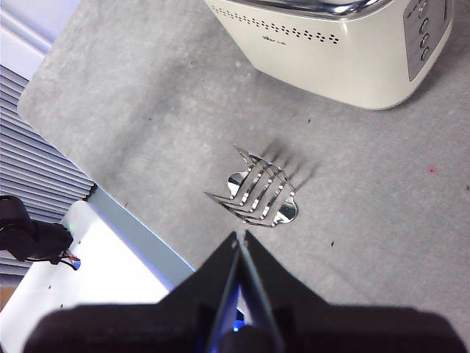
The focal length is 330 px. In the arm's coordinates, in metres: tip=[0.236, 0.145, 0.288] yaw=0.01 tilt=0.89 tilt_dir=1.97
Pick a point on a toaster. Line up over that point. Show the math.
Toaster: at (345, 40)
Where the gripper would land: (350, 304)
Error right in the image ≈ 0.044 m
Error up in the image ≈ 0.201 m
Image right, in the arm's axes = (cos(yaw), sin(yaw)) = (cos(0.01), sin(0.01)) = (1.000, 0.010)
Image up, in the arm's axes = (-sin(yaw), cos(yaw)) = (-0.010, 1.000)
Move = error right × image right + error up × image up = 0.044 × (1.000, 0.010) + 0.201 × (-0.010, 1.000) = (0.042, 0.201) m
New position = tip + move = (0.236, 0.145) + (0.042, 0.201) = (0.278, 0.346) m
Distance to move = √(0.042² + 0.201²) = 0.205 m
Lined up already (within 0.02 m)? 0.205 ≥ 0.02, so no
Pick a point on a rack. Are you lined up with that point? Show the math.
Rack: at (258, 193)
Where the gripper would land: (350, 304)
Error right in the image ≈ -0.101 m
Error up in the image ≈ 0.142 m
Image right, in the arm's axes = (cos(yaw), sin(yaw)) = (cos(0.01), sin(0.01)) = (1.000, 0.010)
Image up, in the arm's axes = (-sin(yaw), cos(yaw)) = (-0.010, 1.000)
Move = error right × image right + error up × image up = -0.101 × (1.000, 0.010) + 0.142 × (-0.010, 1.000) = (-0.102, 0.141) m
New position = tip + move = (0.236, 0.145) + (-0.102, 0.141) = (0.134, 0.286) m
Distance to move = √((-0.102)² + 0.141²) = 0.174 m
Lined up (within 0.02 m)? 0.174 ≥ 0.02, so no
